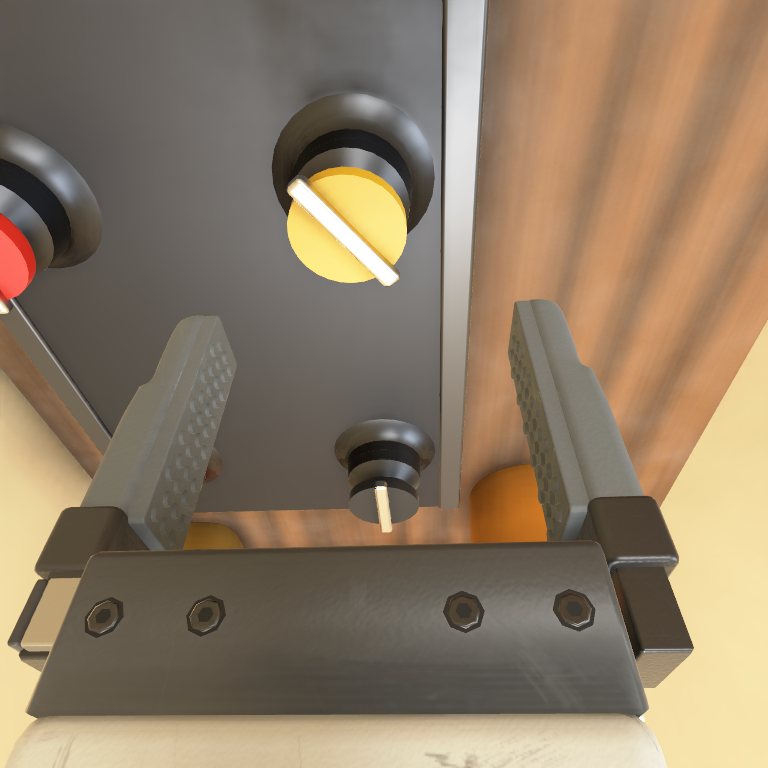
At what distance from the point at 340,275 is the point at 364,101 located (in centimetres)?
6.2

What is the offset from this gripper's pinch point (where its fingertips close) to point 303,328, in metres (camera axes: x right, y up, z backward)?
(-0.037, 0.016, -0.138)

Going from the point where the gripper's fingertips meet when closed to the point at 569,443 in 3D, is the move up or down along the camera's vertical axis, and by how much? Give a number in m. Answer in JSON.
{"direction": "down", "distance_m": 0.023}

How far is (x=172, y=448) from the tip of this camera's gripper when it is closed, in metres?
0.053

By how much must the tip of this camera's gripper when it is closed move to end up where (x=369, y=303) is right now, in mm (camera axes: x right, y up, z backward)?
(-3, 27, -126)

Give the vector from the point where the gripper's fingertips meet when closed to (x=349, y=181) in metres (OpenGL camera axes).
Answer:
(-0.007, 0.053, -0.041)

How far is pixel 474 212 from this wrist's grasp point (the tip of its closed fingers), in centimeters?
11.5

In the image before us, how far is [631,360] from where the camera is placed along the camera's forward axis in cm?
33.5

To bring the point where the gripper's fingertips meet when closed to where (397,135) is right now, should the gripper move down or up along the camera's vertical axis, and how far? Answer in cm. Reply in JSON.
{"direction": "up", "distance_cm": 7.9}

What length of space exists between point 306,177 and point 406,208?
1.48 inches

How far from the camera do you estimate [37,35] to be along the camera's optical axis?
0.177m

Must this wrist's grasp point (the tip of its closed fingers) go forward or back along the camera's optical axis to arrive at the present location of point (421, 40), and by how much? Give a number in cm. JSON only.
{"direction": "forward", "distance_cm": 4.7}

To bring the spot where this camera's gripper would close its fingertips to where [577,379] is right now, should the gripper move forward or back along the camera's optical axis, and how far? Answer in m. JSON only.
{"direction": "back", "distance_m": 0.028}

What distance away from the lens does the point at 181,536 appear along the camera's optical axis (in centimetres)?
10.1

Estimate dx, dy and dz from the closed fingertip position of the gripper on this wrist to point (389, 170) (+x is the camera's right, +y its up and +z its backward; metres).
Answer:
(0.006, 0.063, -0.055)

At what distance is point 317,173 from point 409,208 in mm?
39

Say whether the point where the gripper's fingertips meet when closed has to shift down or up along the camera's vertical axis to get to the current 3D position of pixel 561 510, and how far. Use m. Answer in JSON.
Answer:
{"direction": "down", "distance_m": 0.033}

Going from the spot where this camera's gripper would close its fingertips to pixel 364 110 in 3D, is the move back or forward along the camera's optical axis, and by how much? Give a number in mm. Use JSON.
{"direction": "forward", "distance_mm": 61}

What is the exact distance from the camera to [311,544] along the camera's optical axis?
51.6 centimetres

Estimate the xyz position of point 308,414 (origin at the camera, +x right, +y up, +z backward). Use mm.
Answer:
(-45, -18, -315)
